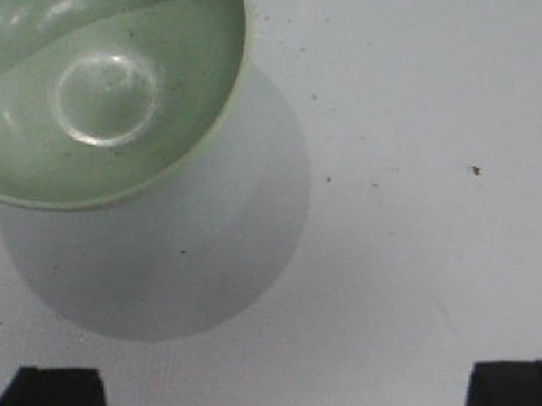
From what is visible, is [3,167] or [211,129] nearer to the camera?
[211,129]

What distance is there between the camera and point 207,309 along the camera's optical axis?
300 mm

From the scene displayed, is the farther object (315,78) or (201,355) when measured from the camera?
(315,78)

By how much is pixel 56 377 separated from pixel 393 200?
220 millimetres

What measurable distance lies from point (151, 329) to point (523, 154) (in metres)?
0.173

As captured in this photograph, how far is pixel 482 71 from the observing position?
0.320 m

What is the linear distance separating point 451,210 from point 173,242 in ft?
0.386

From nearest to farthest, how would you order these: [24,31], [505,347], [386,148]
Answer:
[505,347] → [386,148] → [24,31]

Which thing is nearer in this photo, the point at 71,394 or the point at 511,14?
the point at 71,394

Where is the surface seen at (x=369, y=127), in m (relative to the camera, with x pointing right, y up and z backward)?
(0.043, 0.033, -0.316)

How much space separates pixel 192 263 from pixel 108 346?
0.048m

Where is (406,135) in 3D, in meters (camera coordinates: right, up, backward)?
(0.059, 0.029, -0.314)

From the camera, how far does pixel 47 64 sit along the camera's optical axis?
0.332m

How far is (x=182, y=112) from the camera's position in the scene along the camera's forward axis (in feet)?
1.039

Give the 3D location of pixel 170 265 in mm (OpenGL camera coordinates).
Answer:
(-42, -26, -305)

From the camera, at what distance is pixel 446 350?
292 millimetres

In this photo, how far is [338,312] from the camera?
297 mm

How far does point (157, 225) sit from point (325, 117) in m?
0.087

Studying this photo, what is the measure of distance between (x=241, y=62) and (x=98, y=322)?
12.2cm

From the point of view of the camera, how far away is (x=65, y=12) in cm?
33.9

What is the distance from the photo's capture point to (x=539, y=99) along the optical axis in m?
0.316

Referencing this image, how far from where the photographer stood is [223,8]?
0.298 meters

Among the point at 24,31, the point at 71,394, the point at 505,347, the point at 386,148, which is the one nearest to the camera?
the point at 71,394
